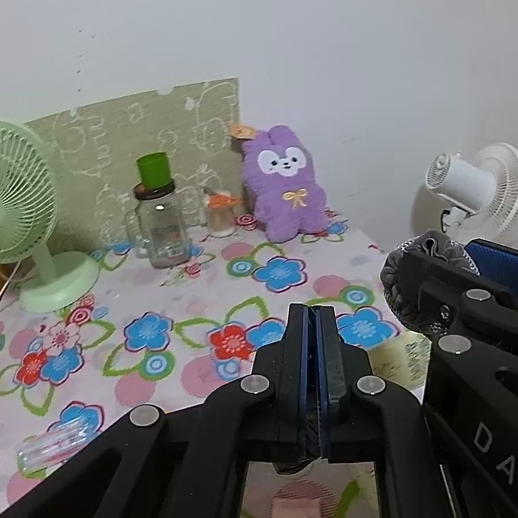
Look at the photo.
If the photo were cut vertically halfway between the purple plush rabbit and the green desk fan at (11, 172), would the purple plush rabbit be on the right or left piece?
right
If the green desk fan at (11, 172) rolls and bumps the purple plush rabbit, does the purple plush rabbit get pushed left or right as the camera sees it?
right
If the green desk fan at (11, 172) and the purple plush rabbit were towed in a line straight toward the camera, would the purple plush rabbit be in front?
no
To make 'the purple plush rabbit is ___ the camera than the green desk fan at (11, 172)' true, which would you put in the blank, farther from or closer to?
farther from
